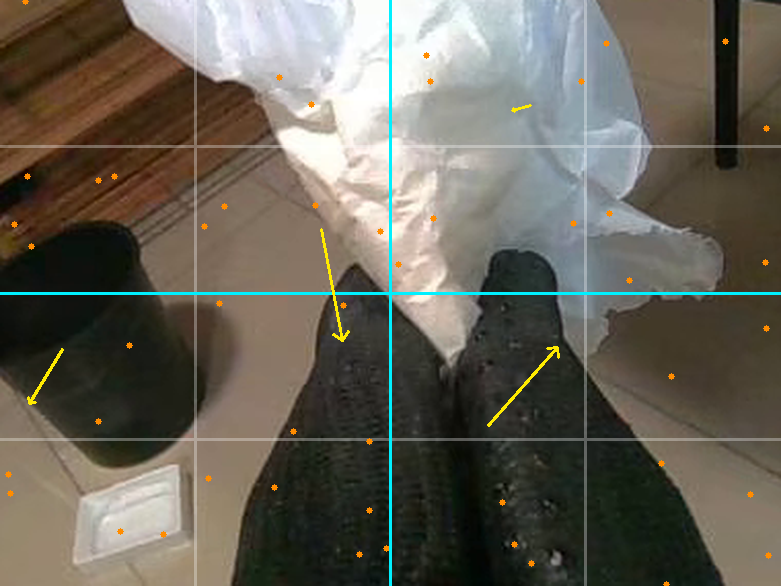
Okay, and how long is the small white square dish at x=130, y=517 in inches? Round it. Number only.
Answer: 6
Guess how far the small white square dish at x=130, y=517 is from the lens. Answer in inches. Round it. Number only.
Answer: 40
